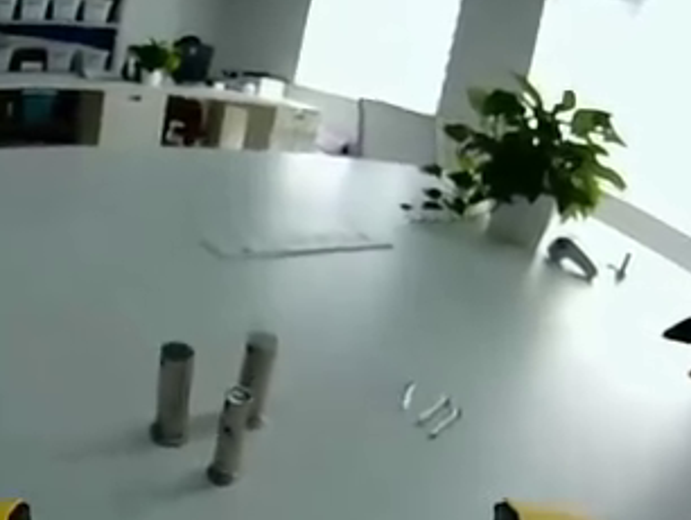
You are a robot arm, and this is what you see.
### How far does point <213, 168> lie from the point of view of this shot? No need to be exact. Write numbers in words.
ninety-two centimetres

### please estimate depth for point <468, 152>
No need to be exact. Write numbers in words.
one hundred centimetres

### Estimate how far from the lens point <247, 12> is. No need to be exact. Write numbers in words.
four hundred eighty-eight centimetres

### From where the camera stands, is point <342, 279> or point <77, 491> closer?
point <77, 491>

